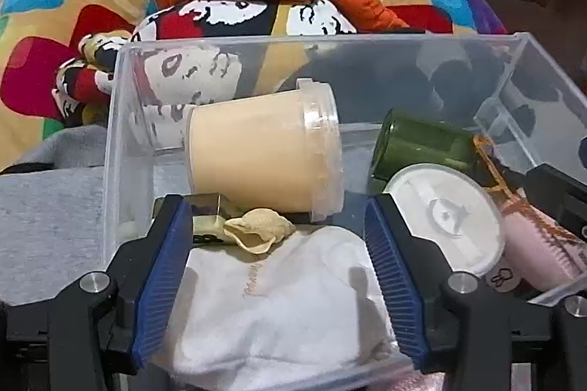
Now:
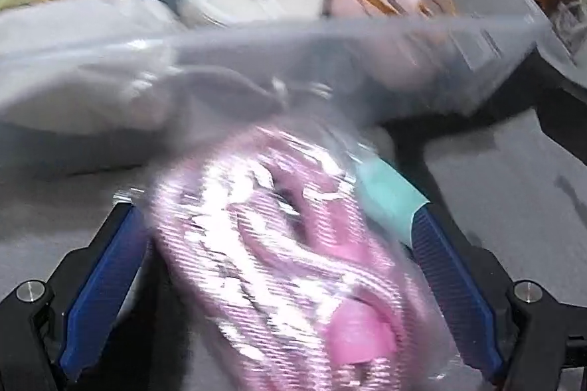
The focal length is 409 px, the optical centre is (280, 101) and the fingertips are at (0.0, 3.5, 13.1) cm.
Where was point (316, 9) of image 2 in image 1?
[498, 238]
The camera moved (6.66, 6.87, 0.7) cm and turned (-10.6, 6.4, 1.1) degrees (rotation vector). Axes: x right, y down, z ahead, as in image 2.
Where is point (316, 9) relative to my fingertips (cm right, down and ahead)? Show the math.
Same point in image 1: (498, 238)
Lens distortion: too large to triangulate
Depth ≈ 17.4 cm
Right of the camera = (x − centre x) × depth ÷ focal length = (316 − 280) × 17.4 ÷ 409 = 1.5 cm
Down from the camera = (y − centre y) × depth ÷ focal length = (9 − 101) × 17.4 ÷ 409 = -3.9 cm
Offset = (right, down, depth) − fingertips = (1.5, -3.9, 17.4) − (0.0, 3.5, 13.1) = (1.5, -7.4, 4.3) cm
Between the fingers? no
